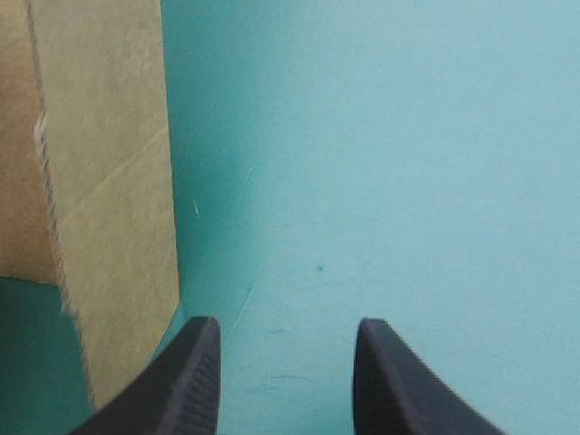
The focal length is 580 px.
* **viewer distance to the spot at pixel 161,434:** 0.08 m
* **the spot at pixel 285,296 camera depth:** 0.29 m
* **the spot at pixel 558,182 compared to the spot at pixel 383,360, nearer:** the spot at pixel 383,360
* **camera-to-spot at pixel 174,395 distance:** 0.09 m
* **depth at the spot at pixel 326,348:** 0.28 m
